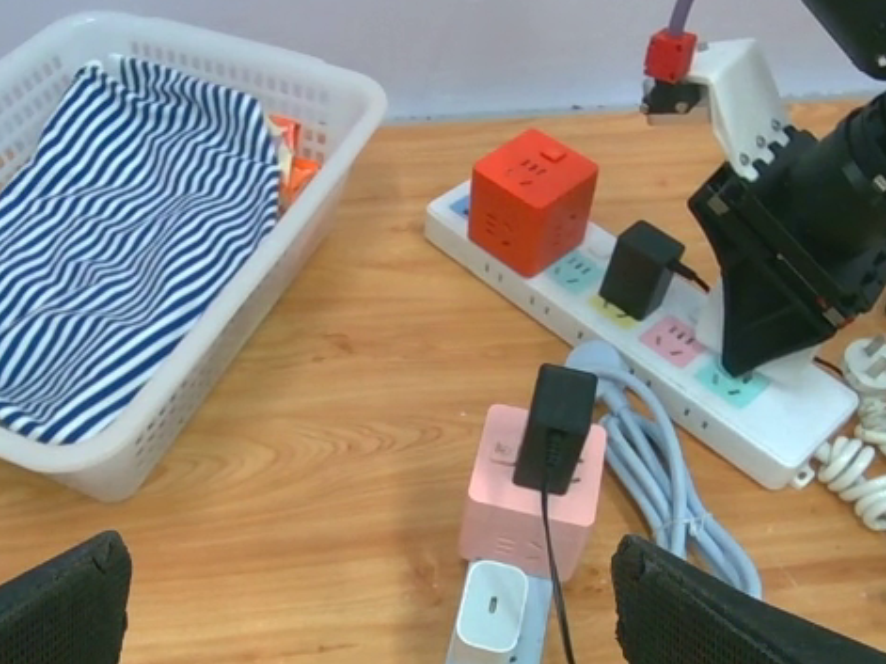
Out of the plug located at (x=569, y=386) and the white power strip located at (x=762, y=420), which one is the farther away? the white power strip
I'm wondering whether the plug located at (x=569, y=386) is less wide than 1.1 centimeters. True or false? false
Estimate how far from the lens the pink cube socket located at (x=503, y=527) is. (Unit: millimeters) about 386 millimeters
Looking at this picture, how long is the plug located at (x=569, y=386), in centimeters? about 5.4 centimeters
